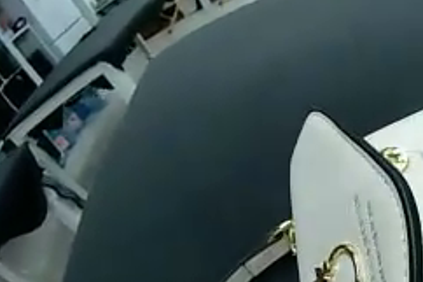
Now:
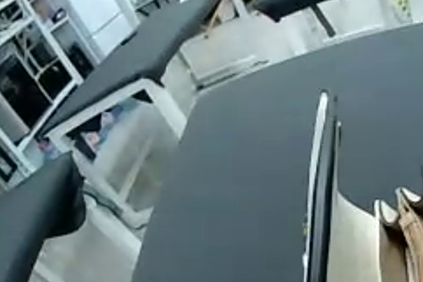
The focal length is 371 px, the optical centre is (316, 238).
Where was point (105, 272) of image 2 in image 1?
hidden
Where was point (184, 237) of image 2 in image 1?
[128, 187]
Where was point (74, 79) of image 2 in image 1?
[37, 84]
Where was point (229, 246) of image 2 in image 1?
[179, 183]
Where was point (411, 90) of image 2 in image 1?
[387, 3]
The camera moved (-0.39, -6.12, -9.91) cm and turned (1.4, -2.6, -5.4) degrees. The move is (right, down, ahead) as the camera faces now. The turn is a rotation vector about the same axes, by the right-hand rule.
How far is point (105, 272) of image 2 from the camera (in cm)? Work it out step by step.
Same point in image 1: hidden, so can't triangulate
Estimated depth: about 178.8 cm
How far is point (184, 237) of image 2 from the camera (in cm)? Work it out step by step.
Same point in image 1: (128, 187)
Lens distortion: too large to triangulate
Estimated depth: about 46.3 cm
